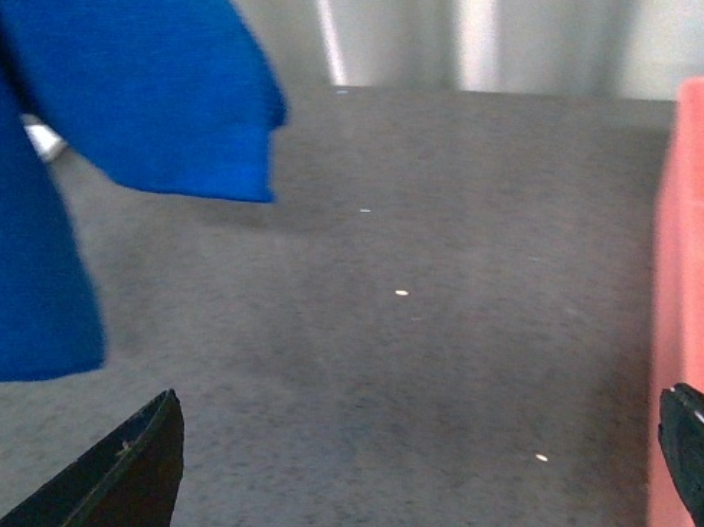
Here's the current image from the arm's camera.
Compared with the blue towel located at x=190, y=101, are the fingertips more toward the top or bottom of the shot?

bottom

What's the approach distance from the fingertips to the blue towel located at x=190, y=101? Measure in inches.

7.3 in

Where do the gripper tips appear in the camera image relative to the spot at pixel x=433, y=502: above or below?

above

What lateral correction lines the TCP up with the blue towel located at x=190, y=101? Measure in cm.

left by 8.6 cm

